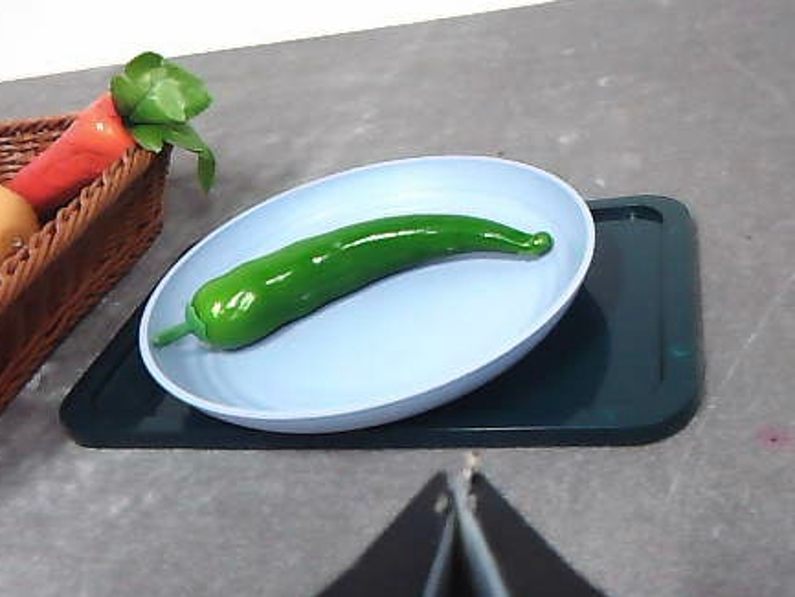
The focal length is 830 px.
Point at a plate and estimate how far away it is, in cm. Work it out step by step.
Position in the image: (419, 337)
Opposite edges: (148, 369), (592, 221)
Size in pixels = √((592 - 148)² + (369 - 221)²) = 468 px
Physical size ≈ 18.5 cm
Distance = focal length · physical size / size in pixels = 830 · 18.5 / 468 = 32.8 cm
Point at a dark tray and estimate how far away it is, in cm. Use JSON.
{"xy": [615, 373], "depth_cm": 31.2}
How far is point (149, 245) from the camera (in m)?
0.474
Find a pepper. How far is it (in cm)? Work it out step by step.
Position in the image: (241, 307)
Opposite edges: (184, 320), (499, 223)
Size in pixels = √((499 - 184)² + (320 - 223)²) = 330 px
Physical size ≈ 14.3 cm
Distance = focal length · physical size / size in pixels = 830 · 14.3 / 330 = 36.0 cm
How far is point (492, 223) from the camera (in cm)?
37.6
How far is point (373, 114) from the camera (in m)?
0.580
